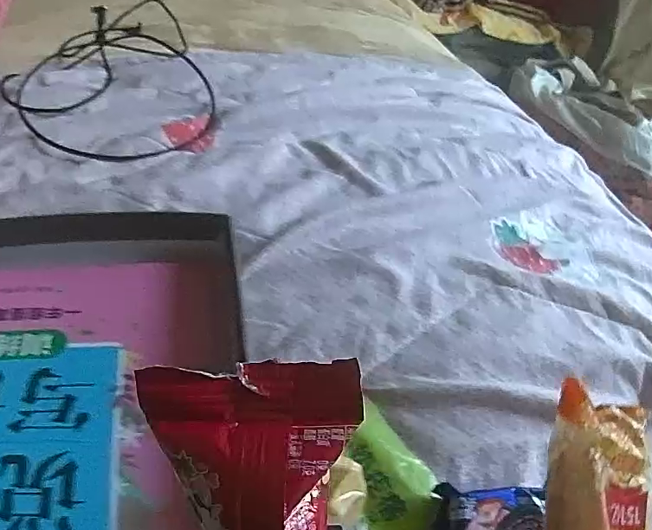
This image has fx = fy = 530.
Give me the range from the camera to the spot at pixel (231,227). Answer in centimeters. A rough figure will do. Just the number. 29
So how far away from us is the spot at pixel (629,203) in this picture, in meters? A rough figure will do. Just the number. 1.27
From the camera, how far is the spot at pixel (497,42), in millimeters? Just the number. 1509
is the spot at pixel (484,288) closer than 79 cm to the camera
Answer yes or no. Yes
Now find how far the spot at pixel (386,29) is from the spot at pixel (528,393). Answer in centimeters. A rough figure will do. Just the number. 79
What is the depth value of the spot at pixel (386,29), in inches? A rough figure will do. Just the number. 35
